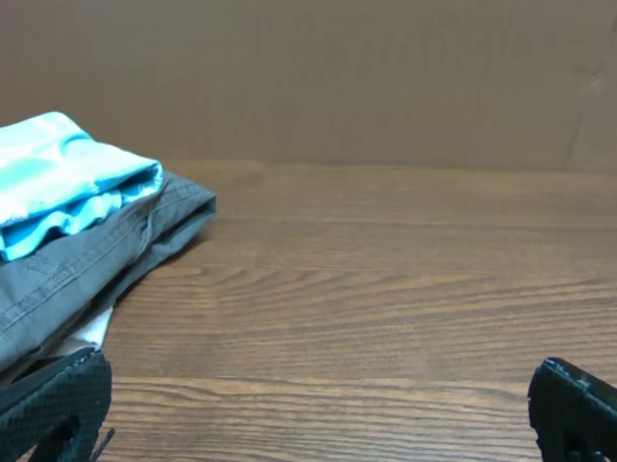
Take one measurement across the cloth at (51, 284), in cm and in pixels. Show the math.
Real size ≈ 5.5 cm
Opposite edges: (34, 253), (74, 324)
Size in the image = √((74 - 34)² + (324 - 253)²) = 81 px
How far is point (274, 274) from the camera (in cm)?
39.8
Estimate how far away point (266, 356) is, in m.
0.316
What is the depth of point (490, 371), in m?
0.312
